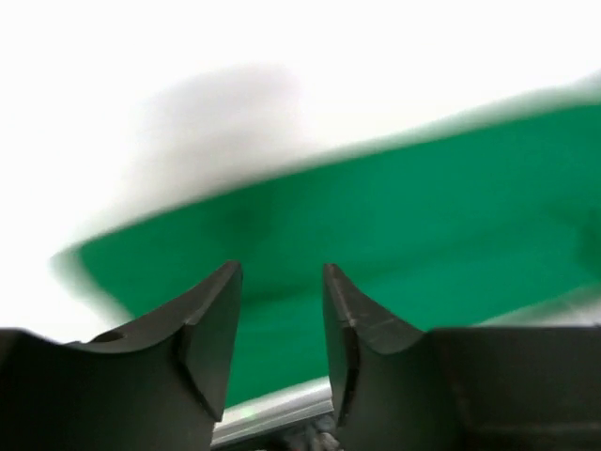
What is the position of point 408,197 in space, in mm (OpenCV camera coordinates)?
(75, -21, 242)

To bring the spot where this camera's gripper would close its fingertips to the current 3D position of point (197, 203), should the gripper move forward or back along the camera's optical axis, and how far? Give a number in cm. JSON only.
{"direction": "forward", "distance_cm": 7.7}

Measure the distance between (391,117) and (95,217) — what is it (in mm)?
186

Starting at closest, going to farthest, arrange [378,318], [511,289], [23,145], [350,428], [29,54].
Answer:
[350,428] → [378,318] → [29,54] → [23,145] → [511,289]

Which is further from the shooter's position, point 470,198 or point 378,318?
point 470,198

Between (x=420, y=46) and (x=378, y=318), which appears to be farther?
(x=420, y=46)

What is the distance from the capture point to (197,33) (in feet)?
0.580

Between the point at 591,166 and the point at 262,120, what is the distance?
22.8 cm

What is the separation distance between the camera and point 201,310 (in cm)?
9.3

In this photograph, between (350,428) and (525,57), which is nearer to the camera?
(350,428)

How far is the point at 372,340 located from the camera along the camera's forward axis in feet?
0.237

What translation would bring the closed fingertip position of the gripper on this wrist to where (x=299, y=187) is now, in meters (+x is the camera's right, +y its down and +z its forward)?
(0.009, -0.042, 0.078)

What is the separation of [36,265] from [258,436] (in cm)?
28.0

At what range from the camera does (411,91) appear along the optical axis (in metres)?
0.207

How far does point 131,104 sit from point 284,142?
0.272 feet

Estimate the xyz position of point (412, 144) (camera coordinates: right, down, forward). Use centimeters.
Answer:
(7.2, -5.2, 22.3)

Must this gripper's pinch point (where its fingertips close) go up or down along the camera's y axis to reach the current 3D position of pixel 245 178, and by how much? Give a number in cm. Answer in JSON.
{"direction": "up", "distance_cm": 4.7}

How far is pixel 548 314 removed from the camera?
34.0cm

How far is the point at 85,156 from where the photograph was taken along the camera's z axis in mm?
201

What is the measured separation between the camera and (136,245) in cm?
23.7

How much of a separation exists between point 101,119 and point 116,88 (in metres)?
0.019

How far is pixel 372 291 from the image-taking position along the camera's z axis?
28.6 cm

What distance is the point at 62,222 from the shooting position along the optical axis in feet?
0.723

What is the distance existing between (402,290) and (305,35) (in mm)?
198

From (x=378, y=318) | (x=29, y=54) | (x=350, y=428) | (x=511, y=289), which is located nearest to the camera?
(x=350, y=428)

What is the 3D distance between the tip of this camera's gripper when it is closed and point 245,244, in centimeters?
10.1

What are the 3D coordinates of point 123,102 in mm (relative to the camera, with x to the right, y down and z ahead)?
(-88, -65, 189)
